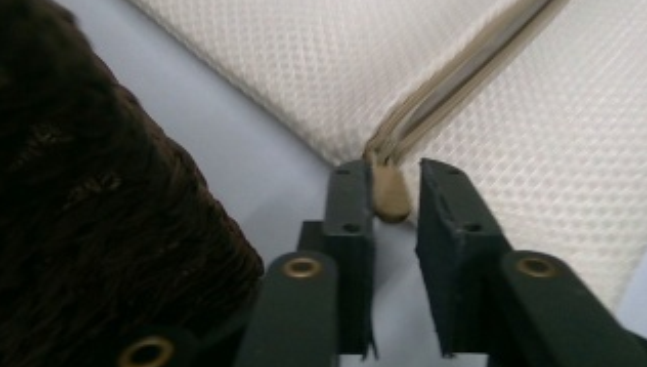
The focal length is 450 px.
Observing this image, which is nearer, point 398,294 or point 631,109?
point 398,294

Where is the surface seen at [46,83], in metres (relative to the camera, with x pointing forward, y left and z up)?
(0.045, 0.028, 0.010)

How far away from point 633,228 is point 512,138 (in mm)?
41

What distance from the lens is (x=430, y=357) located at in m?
0.109

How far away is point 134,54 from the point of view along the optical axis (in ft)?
0.532

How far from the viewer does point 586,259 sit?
4.37 inches

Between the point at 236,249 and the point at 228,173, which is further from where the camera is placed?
the point at 228,173

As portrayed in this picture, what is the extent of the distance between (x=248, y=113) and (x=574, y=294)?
112 millimetres

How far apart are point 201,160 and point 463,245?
0.306 ft

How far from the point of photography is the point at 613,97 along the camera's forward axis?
0.454ft

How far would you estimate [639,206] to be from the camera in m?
0.120

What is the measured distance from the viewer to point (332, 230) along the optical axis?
78 mm

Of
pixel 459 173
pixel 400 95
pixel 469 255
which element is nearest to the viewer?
pixel 469 255

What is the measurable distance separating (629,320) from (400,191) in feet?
0.221

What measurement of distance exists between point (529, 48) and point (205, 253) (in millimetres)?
129

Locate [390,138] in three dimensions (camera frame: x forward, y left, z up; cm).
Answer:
(12.2, -1.9, 1.3)

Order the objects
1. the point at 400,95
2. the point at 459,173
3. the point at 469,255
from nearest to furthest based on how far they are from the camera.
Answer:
the point at 469,255, the point at 459,173, the point at 400,95

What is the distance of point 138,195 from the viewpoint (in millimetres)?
64

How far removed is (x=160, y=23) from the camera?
16.8 cm

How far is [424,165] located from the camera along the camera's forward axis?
3.81 inches

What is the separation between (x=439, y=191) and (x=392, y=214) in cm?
1.9

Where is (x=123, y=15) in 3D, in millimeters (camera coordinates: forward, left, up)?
(171, 76, 64)

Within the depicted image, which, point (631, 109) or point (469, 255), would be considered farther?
point (631, 109)
